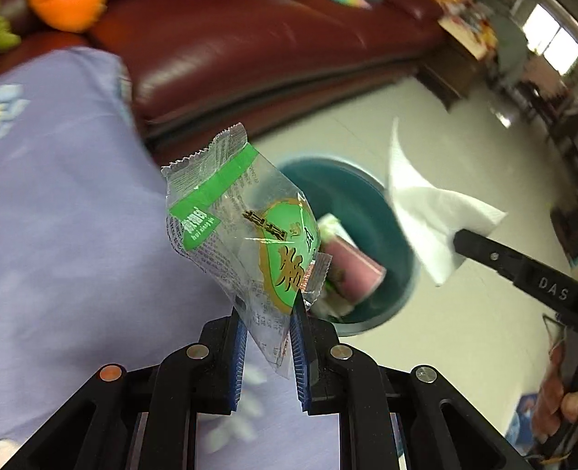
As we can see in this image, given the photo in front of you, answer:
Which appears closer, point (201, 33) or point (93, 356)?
point (93, 356)

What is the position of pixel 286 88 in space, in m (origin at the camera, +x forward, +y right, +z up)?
(0.680, -0.001, 0.391)

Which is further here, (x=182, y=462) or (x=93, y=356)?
(x=93, y=356)

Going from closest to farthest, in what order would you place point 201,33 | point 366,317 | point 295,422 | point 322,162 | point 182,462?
1. point 182,462
2. point 295,422
3. point 366,317
4. point 322,162
5. point 201,33

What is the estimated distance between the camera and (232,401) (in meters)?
0.06

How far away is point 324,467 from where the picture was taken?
15.6cm

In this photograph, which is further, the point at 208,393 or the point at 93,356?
the point at 93,356

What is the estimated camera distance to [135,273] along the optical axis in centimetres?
18.0

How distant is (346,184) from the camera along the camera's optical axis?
1.310ft

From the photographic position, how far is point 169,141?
537mm

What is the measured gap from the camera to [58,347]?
0.451 ft

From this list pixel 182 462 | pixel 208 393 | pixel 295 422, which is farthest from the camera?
pixel 295 422

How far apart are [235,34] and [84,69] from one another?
1.126 feet

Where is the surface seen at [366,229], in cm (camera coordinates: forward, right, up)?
(42.6, 12.0, 0.9)

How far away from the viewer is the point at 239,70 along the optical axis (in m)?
0.50

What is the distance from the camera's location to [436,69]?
139.4cm

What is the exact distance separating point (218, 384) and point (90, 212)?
194mm

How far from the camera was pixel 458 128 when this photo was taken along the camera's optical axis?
1478 mm

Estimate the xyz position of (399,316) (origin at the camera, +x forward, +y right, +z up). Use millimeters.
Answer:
(786, 338, -245)

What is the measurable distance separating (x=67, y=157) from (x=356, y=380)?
284mm

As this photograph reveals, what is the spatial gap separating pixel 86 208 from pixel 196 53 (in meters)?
0.41

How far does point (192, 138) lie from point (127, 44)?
0.27 m

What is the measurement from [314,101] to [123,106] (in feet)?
2.12
